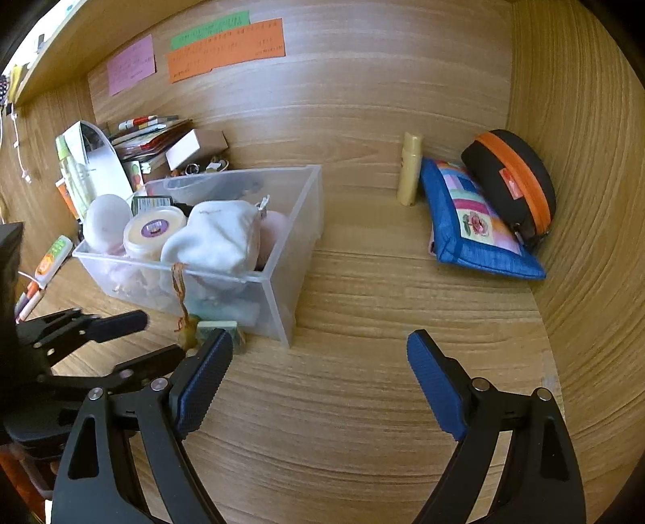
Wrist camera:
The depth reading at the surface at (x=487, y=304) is 19.8 cm.
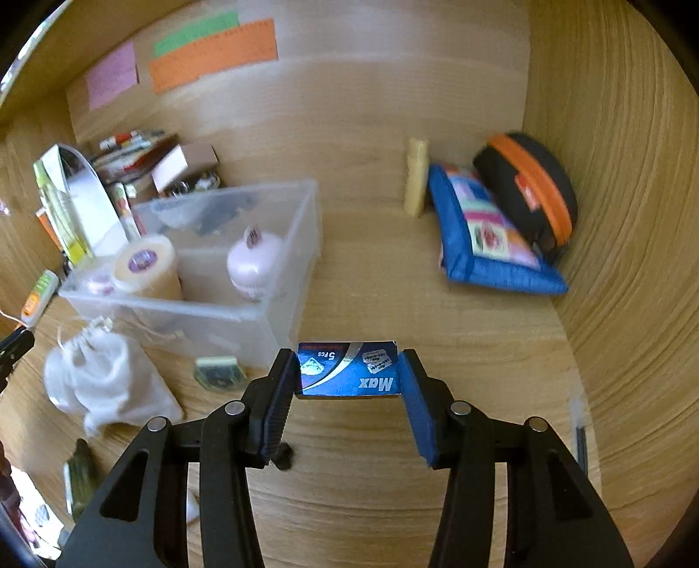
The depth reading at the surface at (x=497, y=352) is 19.2 cm.
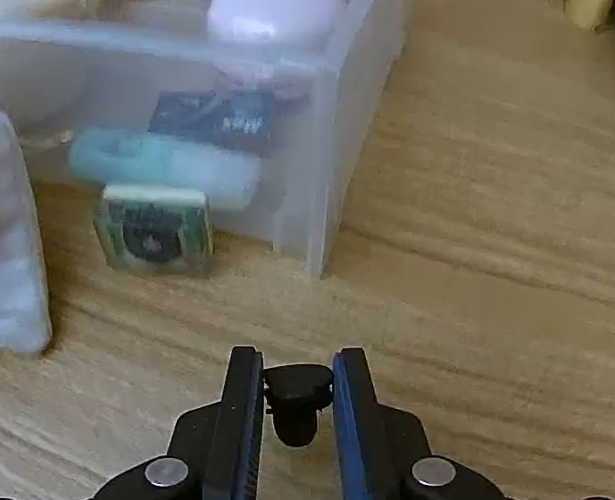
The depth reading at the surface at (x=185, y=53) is 12.4 cm.
